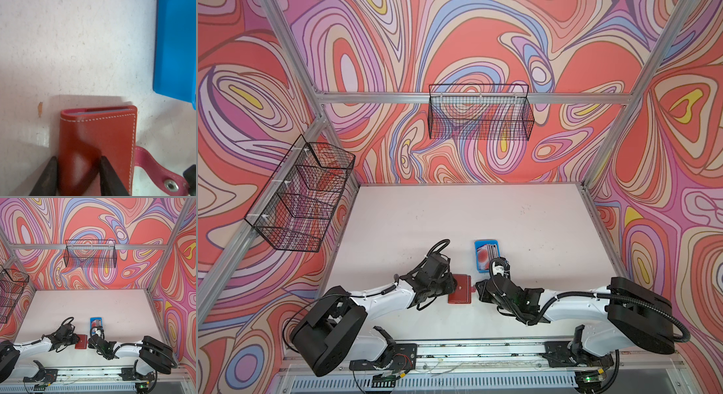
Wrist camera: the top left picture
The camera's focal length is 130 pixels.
Give the lateral move that would center the gripper on the unsnapped strap @ (152, 163).
A. 2.8 inches to the left B. 2.8 inches to the right
Answer: B. 2.8 inches to the right
Question for the scene: gripper goes 0.39 inches ahead in its facing direction — is the unsnapped strap @ (152, 163) still beyond it?
A. No B. Yes
Answer: B. Yes
